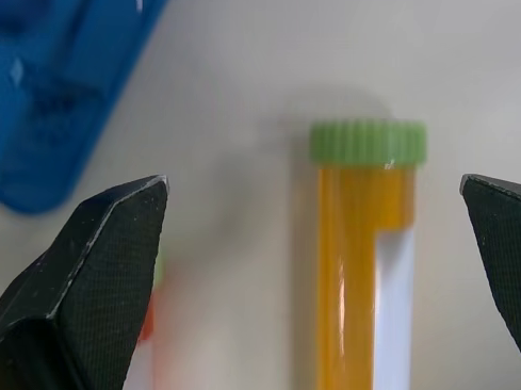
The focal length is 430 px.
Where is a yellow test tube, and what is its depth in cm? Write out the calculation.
Pixel: (368, 160)
Opposite edges: (319, 263), (412, 263)
Size in the image = 412 − 319 = 93 px
Real size ≈ 2.9 cm
Depth = focal length × real size ÷ size in the image = 430 × 2.9 ÷ 93 = 13.4 cm
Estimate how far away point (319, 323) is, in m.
0.14
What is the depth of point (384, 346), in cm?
13.0
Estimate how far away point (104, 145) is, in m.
0.16
